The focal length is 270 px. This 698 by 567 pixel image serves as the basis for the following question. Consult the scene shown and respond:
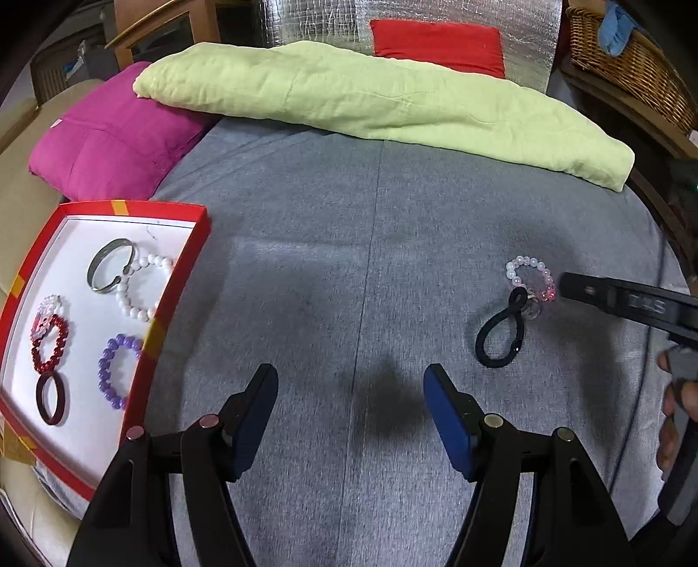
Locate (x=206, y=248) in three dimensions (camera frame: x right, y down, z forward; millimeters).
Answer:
(-131, -47, 219)

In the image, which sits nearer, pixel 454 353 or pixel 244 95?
pixel 454 353

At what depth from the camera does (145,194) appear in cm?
28.1

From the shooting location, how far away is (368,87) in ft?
0.871

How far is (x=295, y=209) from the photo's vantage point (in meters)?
0.241

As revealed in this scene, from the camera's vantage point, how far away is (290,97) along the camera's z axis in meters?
0.266

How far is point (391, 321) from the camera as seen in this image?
176 millimetres

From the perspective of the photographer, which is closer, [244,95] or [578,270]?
[578,270]

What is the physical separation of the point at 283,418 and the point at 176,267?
13.6 cm

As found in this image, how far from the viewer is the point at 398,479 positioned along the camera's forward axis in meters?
0.122

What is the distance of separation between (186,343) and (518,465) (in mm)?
204

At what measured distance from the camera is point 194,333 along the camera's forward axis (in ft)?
0.571

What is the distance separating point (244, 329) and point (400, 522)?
0.159 m

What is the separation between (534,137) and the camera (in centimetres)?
28.4

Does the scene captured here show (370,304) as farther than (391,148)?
No

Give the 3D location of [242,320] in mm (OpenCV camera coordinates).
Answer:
(-75, 15, 180)

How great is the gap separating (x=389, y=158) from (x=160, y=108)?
380 millimetres

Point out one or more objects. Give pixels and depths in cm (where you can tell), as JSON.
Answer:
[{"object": "red bead bracelet", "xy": [50, 344]}, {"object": "silver bangle", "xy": [109, 264]}, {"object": "red cushion", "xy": [436, 42]}, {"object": "red box", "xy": [176, 284], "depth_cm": 18.1}, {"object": "black hair tie", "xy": [501, 336]}, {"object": "wicker basket", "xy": [632, 60]}]
